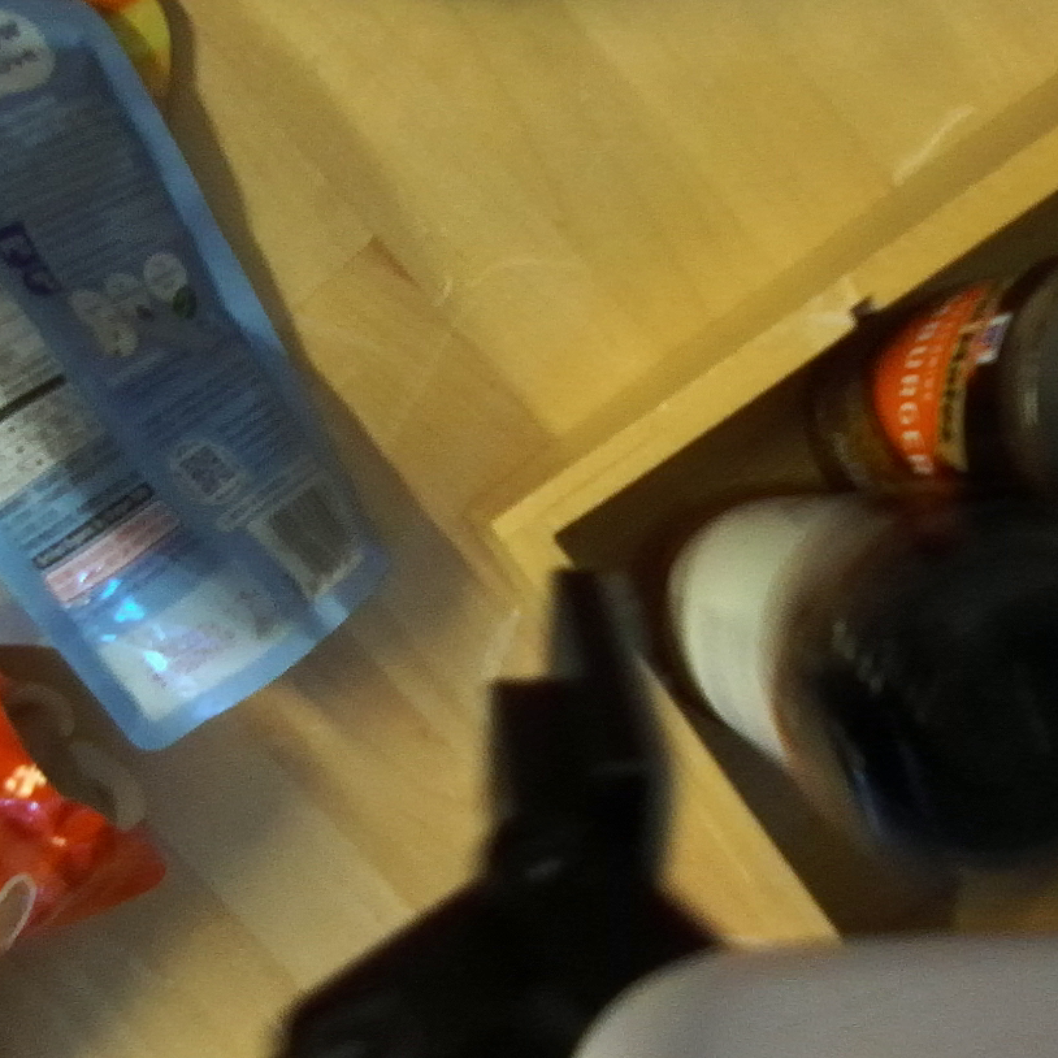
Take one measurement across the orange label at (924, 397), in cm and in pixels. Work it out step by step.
Physical span: about 2.7 cm
Endpoints: (906, 467), (953, 294)
Span in the image = sqrt((953 - 906)^2 + (467 - 294)^2) = 179 px
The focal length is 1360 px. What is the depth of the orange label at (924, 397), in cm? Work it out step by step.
Depth = focal length * physical span / span in the image = 1360 * 2.7 / 179 = 20.5 cm
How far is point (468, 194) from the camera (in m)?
0.266
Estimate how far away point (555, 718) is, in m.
0.142
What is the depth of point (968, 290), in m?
0.206
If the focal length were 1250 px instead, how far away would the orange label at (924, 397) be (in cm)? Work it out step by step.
Depth = focal length * physical span / span in the image = 1250 * 2.7 / 179 = 18.9 cm
